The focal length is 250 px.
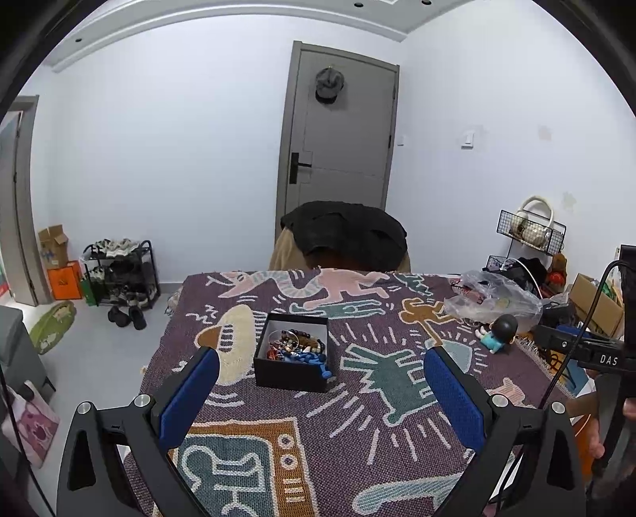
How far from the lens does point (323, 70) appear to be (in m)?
1.331

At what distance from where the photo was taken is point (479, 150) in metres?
0.935

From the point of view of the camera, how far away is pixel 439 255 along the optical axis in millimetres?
1360

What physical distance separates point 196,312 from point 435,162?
151.6 centimetres

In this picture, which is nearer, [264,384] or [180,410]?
[180,410]

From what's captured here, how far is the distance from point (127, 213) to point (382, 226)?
73.98 inches

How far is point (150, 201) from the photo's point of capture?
148.1 centimetres

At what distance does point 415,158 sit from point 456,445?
5.607ft

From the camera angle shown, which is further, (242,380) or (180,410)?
(242,380)

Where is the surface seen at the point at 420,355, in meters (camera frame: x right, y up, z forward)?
(0.194, -0.152, 0.428)

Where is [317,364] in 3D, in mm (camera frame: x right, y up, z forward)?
(-3, -118, 313)

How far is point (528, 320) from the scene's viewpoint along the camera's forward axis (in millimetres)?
423

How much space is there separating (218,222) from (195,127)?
30.24 inches

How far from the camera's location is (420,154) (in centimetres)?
142.9

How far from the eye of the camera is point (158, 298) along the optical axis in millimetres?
1737

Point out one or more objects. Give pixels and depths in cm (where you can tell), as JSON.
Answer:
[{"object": "crumpled clear plastic bag", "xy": [493, 296]}, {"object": "patterned purple blanket", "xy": [358, 418], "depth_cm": 29.9}, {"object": "small black box", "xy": [294, 360], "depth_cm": 34.3}, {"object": "black-haired doll", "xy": [501, 332], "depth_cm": 40.4}, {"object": "dark jacket", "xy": [346, 235], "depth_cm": 90.0}]

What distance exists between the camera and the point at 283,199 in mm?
1761

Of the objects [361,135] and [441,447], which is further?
[361,135]
